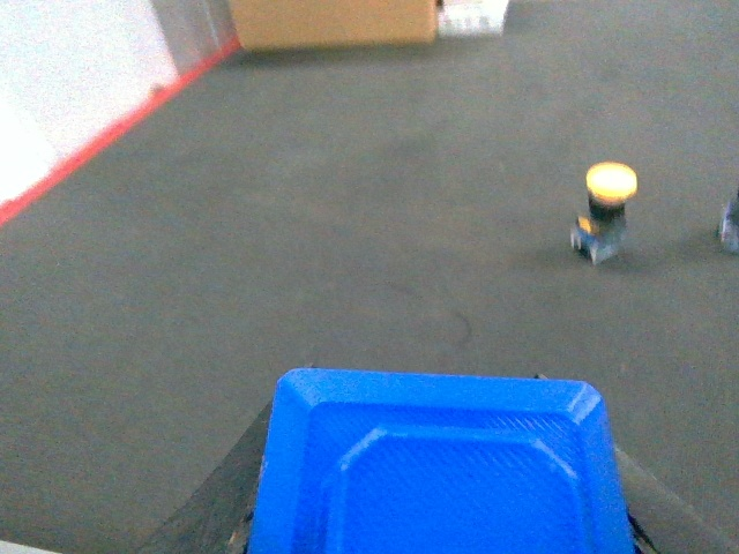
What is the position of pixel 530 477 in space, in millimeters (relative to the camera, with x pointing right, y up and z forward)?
(20, -25, 61)

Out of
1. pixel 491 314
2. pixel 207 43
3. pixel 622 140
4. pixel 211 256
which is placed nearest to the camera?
pixel 491 314

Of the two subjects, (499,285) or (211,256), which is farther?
(211,256)

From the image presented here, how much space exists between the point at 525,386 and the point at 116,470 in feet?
1.211

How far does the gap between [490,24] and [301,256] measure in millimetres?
814

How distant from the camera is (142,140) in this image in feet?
2.595

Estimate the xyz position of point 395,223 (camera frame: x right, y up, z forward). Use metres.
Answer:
(0.017, 0.074, 0.529)

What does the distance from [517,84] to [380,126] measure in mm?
262

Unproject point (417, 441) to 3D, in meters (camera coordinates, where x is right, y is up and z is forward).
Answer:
(0.005, -0.020, 0.062)

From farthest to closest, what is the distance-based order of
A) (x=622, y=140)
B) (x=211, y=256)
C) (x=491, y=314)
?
1. (x=622, y=140)
2. (x=211, y=256)
3. (x=491, y=314)

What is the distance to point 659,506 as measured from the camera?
0.064 meters

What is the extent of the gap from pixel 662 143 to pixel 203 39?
1022 mm

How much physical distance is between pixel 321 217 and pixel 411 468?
1.673 ft

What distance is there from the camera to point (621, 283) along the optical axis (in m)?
0.417

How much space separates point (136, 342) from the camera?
436 millimetres

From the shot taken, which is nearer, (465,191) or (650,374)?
(650,374)

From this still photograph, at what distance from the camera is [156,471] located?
1.107 ft

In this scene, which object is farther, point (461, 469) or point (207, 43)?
point (207, 43)

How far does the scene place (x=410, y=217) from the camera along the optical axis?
534 mm

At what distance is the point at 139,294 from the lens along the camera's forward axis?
0.488 metres

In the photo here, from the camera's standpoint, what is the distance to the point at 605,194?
1.287 ft

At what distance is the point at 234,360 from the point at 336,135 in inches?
17.33

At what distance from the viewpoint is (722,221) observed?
42.1cm
